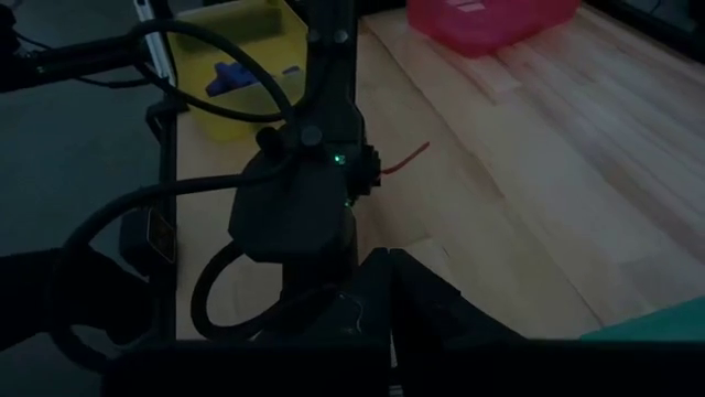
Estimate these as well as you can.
### Check whether the distance from the camera to pixel [224, 140] exceeds 200 mm.
Yep.

### Check whether the distance from the camera to pixel [684, 315] exceeds 100 mm.
Yep.

### Check whether the distance from the camera to pixel [416, 88] exceeds 200 mm.
Yep.

### Check whether the distance from the camera to pixel [487, 245] exceeds 200 mm.
Yep.

### Check whether the distance from the camera to pixel [575, 236] exceeds 100 mm.
Yep.

### Check whether the distance from the camera to pixel [534, 72] exceeds 1000 mm.
Nope.

